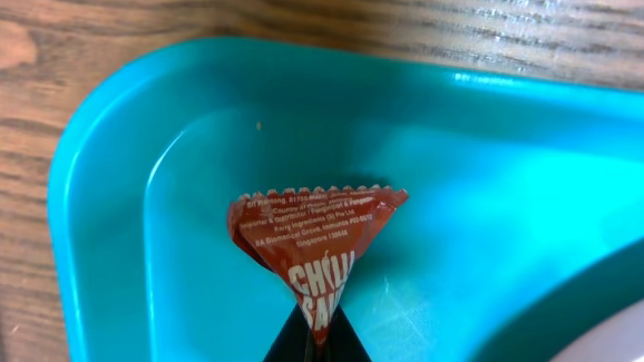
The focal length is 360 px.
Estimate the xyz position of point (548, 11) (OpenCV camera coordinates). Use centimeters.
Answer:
(4.6, -3.4, 7.3)

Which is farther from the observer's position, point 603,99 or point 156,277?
point 156,277

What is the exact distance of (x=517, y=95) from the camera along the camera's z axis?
0.233ft

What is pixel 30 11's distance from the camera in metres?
0.09

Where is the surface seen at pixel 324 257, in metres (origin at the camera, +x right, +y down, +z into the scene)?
(0.001, 0.018, 0.082)

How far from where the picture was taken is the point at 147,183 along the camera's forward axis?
0.312 feet

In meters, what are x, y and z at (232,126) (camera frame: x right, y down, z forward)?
(-0.022, -0.013, 0.088)

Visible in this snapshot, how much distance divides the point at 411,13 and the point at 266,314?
8.7 centimetres

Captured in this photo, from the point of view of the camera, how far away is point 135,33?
86 mm

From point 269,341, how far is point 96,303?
51 millimetres

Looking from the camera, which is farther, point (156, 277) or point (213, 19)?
point (156, 277)

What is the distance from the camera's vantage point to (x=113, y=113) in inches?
3.20

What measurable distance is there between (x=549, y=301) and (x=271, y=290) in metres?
0.07

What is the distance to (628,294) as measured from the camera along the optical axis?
90 millimetres

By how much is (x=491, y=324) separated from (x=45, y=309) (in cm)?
14.3

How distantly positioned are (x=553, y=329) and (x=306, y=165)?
0.08 m

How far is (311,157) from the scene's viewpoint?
0.289ft

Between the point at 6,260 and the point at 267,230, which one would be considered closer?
the point at 267,230

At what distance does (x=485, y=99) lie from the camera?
2.84 inches

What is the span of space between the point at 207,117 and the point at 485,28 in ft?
0.21

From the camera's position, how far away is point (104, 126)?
83 millimetres
